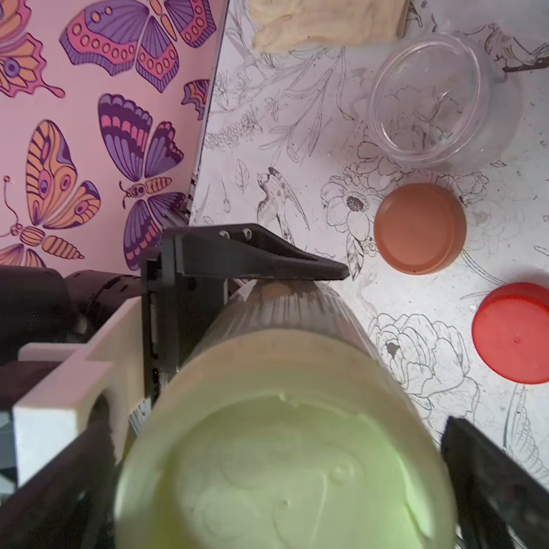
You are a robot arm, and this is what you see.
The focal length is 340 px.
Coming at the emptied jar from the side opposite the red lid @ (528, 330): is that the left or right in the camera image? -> Left
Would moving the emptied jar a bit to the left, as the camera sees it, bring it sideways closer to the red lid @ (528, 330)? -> No
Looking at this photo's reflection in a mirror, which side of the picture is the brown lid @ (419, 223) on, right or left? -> Left
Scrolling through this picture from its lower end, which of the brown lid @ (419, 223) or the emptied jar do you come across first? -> The brown lid
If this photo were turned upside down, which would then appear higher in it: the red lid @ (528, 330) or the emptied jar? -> The red lid
